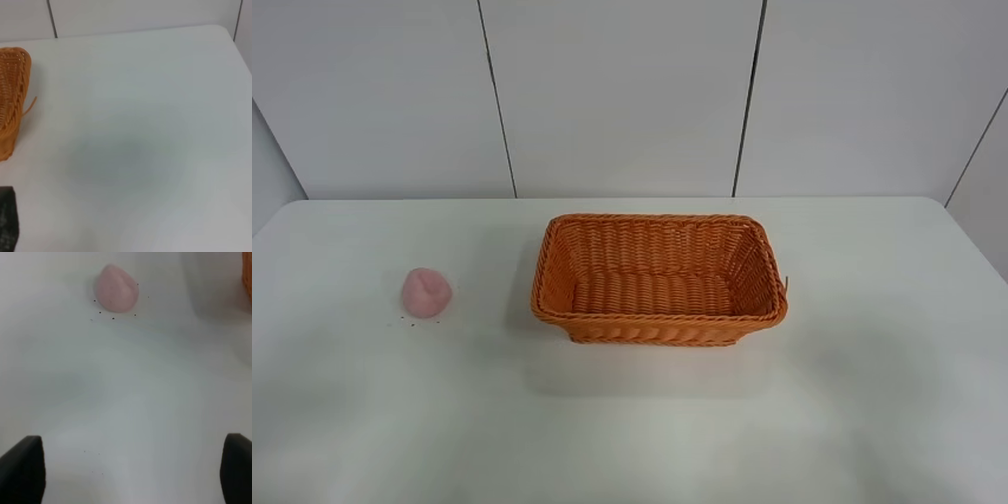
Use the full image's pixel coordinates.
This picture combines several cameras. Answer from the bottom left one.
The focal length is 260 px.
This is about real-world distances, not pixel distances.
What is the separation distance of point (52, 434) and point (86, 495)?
90 mm

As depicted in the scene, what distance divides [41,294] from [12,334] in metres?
0.10

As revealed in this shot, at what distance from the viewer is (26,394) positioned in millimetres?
384

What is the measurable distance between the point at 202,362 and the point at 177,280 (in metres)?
0.19

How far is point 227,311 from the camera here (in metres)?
0.47

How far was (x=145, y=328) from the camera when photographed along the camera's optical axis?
44.9 cm

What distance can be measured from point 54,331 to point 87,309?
7.5 cm

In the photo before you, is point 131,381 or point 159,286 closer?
point 131,381

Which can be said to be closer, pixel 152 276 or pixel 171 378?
pixel 171 378

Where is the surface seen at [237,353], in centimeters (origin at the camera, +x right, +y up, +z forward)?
(18.3, 4.1, 42.7)

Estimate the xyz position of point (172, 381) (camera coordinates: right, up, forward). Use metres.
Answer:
(0.070, -0.005, 0.400)

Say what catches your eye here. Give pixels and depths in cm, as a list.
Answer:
- peach [117, 287]: 45.0 cm

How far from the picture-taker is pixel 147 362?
416 millimetres

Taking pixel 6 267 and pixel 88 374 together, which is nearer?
pixel 88 374

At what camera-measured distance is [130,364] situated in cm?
41.3

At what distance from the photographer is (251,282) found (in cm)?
45.7

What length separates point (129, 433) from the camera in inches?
14.07

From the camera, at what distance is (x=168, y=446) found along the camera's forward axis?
350 mm
